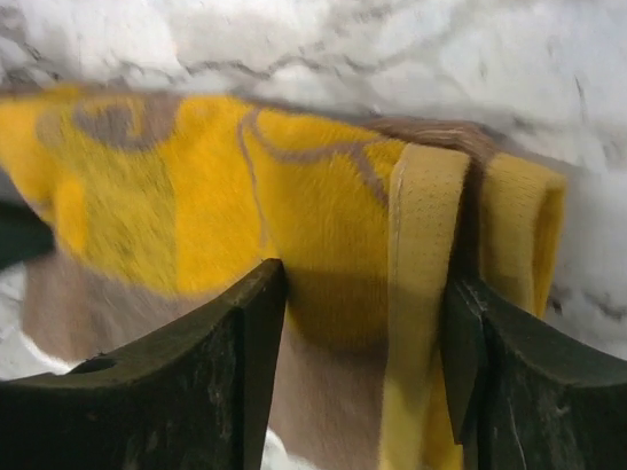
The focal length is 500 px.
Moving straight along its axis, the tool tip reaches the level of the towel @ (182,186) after 3.7 centimeters.
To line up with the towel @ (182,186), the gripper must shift left.
